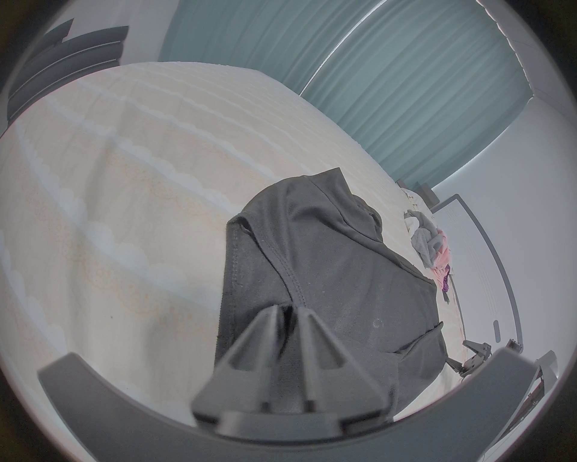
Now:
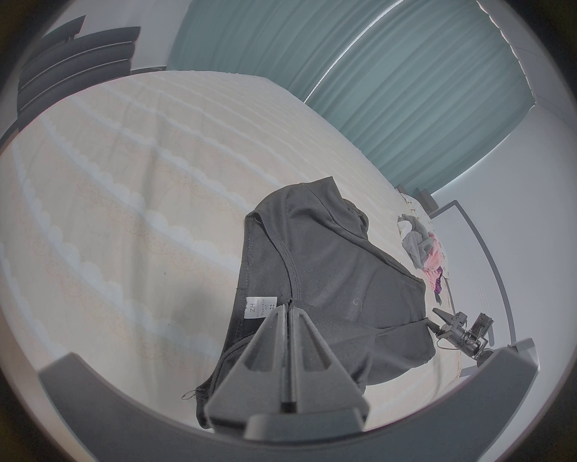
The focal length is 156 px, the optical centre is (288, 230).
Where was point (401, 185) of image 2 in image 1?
[401, 179]
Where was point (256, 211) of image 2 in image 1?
[243, 215]
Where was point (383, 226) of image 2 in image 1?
[392, 224]
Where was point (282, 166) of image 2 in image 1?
[278, 155]
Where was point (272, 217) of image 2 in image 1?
[267, 221]
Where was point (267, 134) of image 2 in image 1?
[259, 120]
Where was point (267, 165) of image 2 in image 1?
[259, 154]
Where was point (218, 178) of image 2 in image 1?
[191, 170]
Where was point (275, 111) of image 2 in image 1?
[269, 100]
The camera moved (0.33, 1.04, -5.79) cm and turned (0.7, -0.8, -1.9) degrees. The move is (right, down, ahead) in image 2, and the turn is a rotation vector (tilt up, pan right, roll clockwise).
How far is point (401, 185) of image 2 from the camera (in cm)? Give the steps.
In image 1: (401, 179)
Lens distortion: too large to triangulate
Depth ≈ 149.0 cm
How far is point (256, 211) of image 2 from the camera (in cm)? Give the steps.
In image 1: (243, 215)
Lens distortion: small
With the camera's turn undone = (243, 215) rotated by (-0.7, 0.8, 1.9) degrees = (246, 216)
Disparity in x = 246 − 256 = -10 px
Pixels from centre = 246 − 288 = -42 px
Depth = (focal length × move right − pixels from centre × move ahead) ÷ disparity = (156 × 0.33 − (-42) × (-5.79)) ÷ (-10) = (51.48 − 243.18) ÷ (-10) = -191.7 ÷ (-10) = 19.2 cm
